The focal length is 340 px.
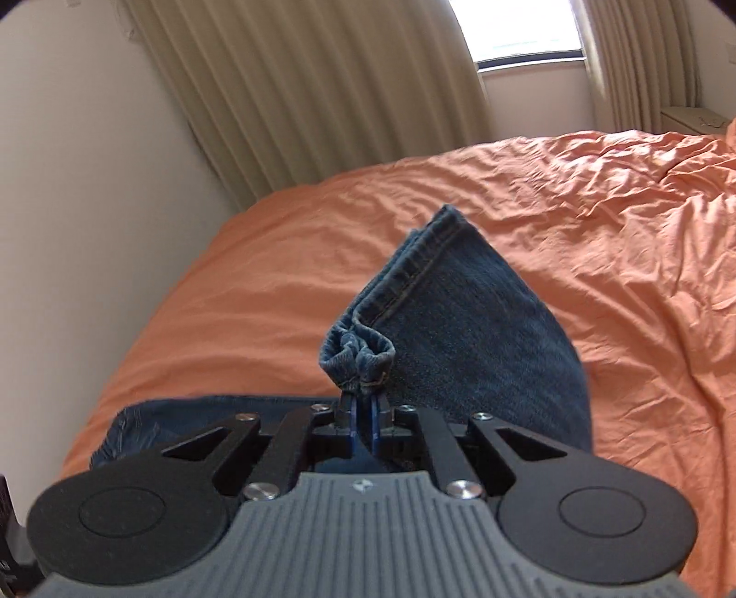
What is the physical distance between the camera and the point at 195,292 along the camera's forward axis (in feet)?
2.59

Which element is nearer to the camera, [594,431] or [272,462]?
[272,462]

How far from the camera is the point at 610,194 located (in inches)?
19.96

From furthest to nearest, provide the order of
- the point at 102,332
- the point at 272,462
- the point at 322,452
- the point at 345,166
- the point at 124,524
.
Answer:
the point at 345,166, the point at 102,332, the point at 322,452, the point at 272,462, the point at 124,524

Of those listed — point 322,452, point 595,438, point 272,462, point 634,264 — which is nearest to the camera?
point 272,462

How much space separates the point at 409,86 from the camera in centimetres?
123.1

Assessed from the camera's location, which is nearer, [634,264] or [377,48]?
[634,264]

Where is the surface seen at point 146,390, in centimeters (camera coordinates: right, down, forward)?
(-43.4, 16.0, 56.9)

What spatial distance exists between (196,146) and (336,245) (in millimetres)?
1443

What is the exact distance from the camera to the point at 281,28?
1100mm

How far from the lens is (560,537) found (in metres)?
0.04

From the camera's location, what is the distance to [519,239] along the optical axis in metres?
0.53

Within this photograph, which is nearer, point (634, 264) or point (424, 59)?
point (634, 264)

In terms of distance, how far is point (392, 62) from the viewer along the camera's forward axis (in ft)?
3.83

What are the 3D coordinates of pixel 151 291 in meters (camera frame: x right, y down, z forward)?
(-0.914, -0.079, 1.268)

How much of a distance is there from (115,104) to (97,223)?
0.62m

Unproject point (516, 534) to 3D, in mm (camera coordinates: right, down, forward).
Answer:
(24, 36, 43)

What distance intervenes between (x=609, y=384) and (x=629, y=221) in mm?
316

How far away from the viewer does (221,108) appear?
1439 millimetres

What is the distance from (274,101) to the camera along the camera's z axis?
4.557ft

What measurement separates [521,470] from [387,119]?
1579 mm

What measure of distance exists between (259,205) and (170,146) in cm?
83.5

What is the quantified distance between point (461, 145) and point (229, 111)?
117.0 cm
